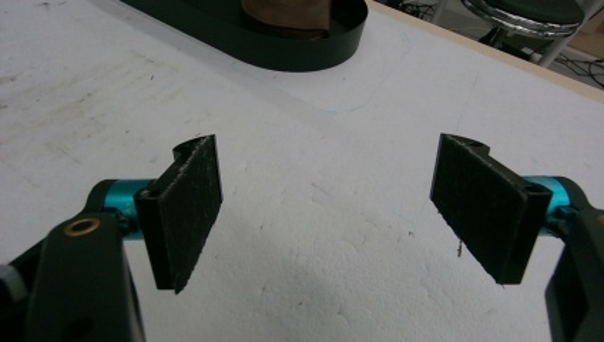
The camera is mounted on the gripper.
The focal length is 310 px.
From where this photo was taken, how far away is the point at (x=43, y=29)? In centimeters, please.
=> Somewhere near 25.9 cm.
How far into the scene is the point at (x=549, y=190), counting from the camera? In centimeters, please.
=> 7.3 cm, roughly.
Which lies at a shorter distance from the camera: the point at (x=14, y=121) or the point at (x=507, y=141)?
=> The point at (x=14, y=121).
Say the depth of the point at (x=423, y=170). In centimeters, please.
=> I'd estimate 21.1 cm.
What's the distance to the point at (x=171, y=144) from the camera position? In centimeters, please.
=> That's 19.7 cm.
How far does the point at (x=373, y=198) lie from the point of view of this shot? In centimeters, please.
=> About 19.1 cm from the camera.
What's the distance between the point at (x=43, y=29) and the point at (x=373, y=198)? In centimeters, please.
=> Best guess: 30.2 cm.
